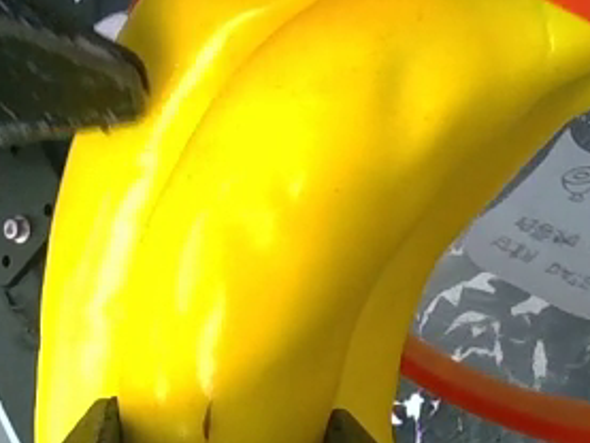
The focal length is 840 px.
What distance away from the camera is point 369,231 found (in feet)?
0.387

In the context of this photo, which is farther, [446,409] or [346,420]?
[446,409]

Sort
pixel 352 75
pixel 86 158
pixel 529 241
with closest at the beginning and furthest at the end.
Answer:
pixel 352 75
pixel 86 158
pixel 529 241

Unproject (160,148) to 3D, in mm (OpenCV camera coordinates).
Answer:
(-21, -11, 129)

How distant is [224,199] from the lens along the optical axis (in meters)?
0.117

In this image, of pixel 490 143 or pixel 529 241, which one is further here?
pixel 529 241

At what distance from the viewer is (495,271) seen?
0.961 feet

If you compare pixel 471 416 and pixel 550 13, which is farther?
pixel 471 416

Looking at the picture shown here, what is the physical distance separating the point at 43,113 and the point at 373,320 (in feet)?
0.202

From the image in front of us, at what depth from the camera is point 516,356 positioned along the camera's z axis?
0.288 meters

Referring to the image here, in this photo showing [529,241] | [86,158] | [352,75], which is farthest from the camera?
[529,241]

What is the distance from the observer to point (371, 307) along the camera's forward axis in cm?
12.7

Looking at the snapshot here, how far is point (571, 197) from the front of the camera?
0.281m

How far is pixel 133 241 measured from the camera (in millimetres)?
128

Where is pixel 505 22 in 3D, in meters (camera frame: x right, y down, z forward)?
(0.028, -0.026, 0.117)

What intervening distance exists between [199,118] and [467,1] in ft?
0.136

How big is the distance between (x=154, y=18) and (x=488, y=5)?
0.053 m

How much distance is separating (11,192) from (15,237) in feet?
0.078

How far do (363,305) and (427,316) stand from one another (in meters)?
0.186

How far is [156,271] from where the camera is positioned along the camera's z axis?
0.122 m

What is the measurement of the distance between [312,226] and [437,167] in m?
0.020

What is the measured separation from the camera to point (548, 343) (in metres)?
0.282

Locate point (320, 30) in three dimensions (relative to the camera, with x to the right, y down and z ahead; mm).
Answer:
(3, -26, 119)
